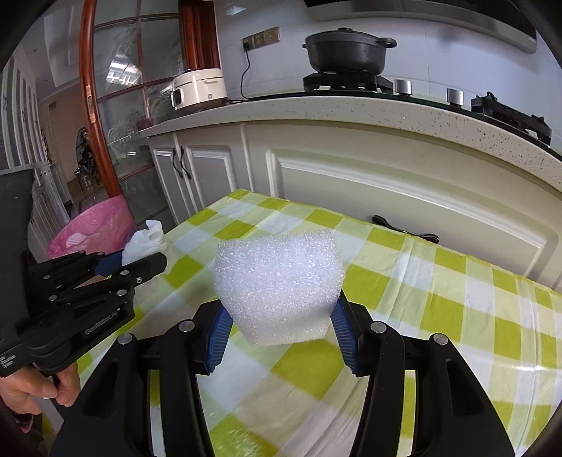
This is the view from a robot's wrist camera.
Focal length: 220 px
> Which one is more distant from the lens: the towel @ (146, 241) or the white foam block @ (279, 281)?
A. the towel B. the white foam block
A. the towel
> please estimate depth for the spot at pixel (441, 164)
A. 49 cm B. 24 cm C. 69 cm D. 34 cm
B. 24 cm
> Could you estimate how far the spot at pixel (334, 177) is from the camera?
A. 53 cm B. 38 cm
B. 38 cm
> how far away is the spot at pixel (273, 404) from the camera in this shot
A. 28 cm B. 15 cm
B. 15 cm
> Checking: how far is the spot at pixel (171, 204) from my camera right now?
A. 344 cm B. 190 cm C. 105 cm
C. 105 cm
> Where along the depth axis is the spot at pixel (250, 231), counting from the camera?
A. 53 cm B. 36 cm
B. 36 cm
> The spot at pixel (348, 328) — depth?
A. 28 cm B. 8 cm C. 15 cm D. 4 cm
B. 8 cm
